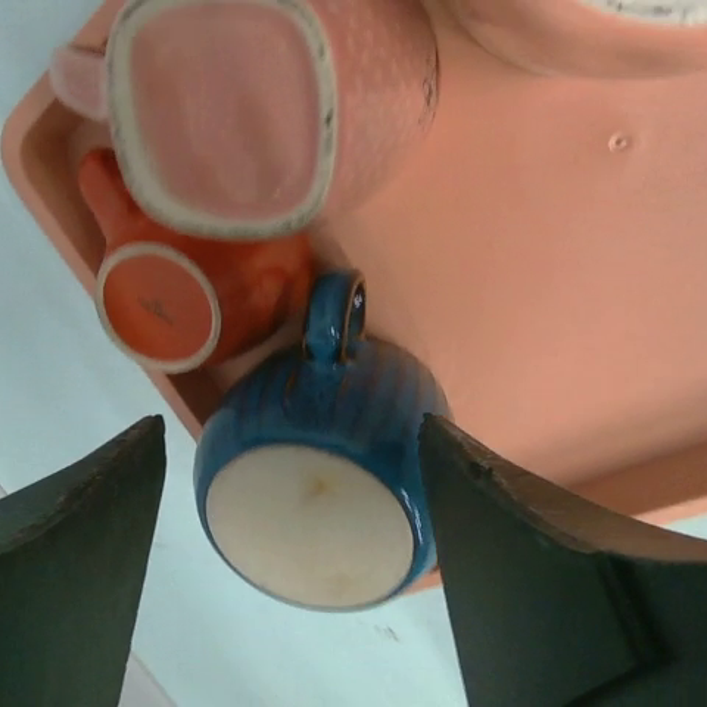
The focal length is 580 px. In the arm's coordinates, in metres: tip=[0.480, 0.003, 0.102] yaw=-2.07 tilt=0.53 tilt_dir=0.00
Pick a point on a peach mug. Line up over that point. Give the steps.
Peach mug: pixel (184, 302)
Spot straight below the gripper: (301, 410)
Error right in the image ≈ -0.034 m
Error up in the image ≈ 0.027 m
Image right, in the arm's axes = (cos(yaw), sin(yaw)) = (cos(-2.07), sin(-2.07)) = (-0.479, -0.878)
Image up, in the arm's axes = (-sin(yaw), cos(yaw)) = (0.878, -0.479)
Move = error right × image right + error up × image up = -0.034 × (-0.479, -0.878) + 0.027 × (0.878, -0.479) = (0.040, 0.017) m
Goal = tip + move = (0.480, 0.003) + (0.040, 0.017) = (0.520, 0.020) m
Length of the move = √(0.040² + 0.017²) = 0.043 m
Lined up already (within 0.02 m)? 0.043 ≥ 0.02, so no
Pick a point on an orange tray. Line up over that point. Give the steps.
Orange tray: pixel (564, 254)
Spot straight below the gripper: (301, 410)
Error right in the image ≈ 0.069 m
Error up in the image ≈ 0.033 m
Image right, in the arm's axes = (cos(yaw), sin(yaw)) = (cos(-2.07), sin(-2.07)) = (-0.479, -0.878)
Image up, in the arm's axes = (-sin(yaw), cos(yaw)) = (0.878, -0.479)
Move = error right × image right + error up × image up = 0.069 × (-0.479, -0.878) + 0.033 × (0.878, -0.479) = (-0.004, -0.076) m
Goal = tip + move = (0.480, 0.003) + (-0.004, -0.076) = (0.476, -0.073) m
Length of the move = √((-0.004)² + (-0.076)²) = 0.076 m
Lined up already (within 0.02 m)? 0.076 ≥ 0.02, so no
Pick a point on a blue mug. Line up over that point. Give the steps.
Blue mug: pixel (312, 508)
Spot straight below the gripper: (301, 410)
Error right in the image ≈ 0.005 m
Error up in the image ≈ -0.027 m
Image right, in the arm's axes = (cos(yaw), sin(yaw)) = (cos(-2.07), sin(-2.07)) = (-0.479, -0.878)
Image up, in the arm's axes = (-sin(yaw), cos(yaw)) = (0.878, -0.479)
Move = error right × image right + error up × image up = 0.005 × (-0.479, -0.878) + (-0.027) × (0.878, -0.479) = (-0.026, 0.009) m
Goal = tip + move = (0.480, 0.003) + (-0.026, 0.009) = (0.454, 0.012) m
Length of the move = √((-0.026)² + 0.009²) = 0.028 m
Lined up already (within 0.02 m)? 0.028 ≥ 0.02, so no
